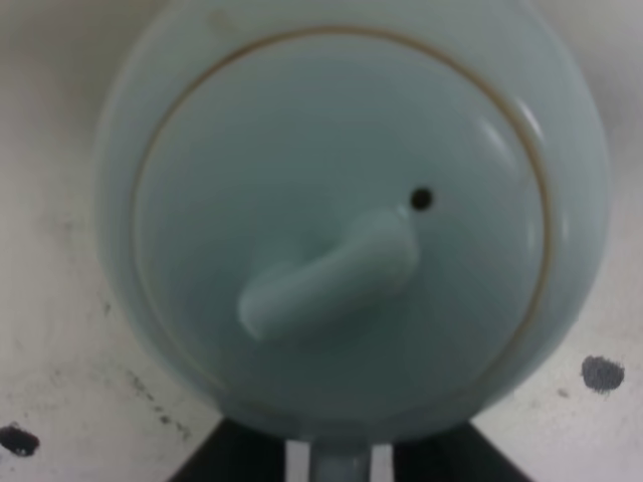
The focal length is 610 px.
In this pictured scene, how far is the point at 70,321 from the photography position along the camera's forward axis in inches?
6.24

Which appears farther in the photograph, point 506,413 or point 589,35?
point 506,413

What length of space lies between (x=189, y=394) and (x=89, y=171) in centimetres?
6.3

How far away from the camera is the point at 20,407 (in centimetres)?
16.8

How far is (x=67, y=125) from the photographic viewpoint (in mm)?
143

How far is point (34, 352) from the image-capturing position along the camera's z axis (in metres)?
0.162

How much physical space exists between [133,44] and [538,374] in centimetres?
12.3

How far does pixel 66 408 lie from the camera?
0.167 meters

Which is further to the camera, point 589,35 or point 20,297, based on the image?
point 20,297

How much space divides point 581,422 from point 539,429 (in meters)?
0.011

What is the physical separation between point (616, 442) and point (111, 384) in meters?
0.132

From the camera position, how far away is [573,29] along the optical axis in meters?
0.128

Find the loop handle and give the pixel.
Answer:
[337, 468]

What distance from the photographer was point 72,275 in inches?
6.08

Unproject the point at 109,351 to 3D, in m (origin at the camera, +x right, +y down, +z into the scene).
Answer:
(-0.057, 0.028, 0.160)

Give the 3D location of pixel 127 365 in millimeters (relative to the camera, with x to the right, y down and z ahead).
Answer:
(-53, 31, 161)

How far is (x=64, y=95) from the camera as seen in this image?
14.1 centimetres
